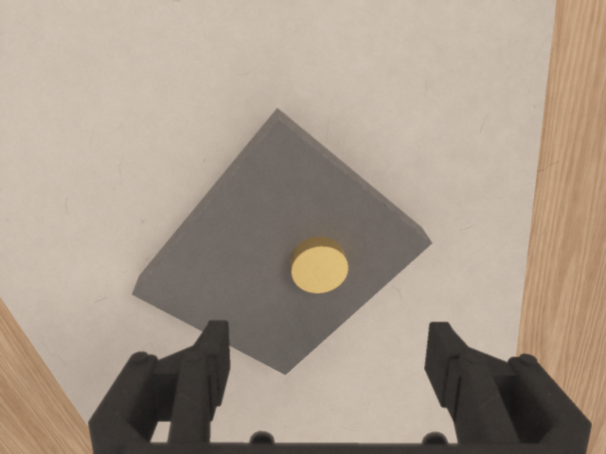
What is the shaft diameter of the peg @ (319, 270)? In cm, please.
2.4
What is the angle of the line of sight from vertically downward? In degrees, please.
30
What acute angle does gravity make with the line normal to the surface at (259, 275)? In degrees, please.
0
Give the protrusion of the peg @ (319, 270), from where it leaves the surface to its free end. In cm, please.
0.8
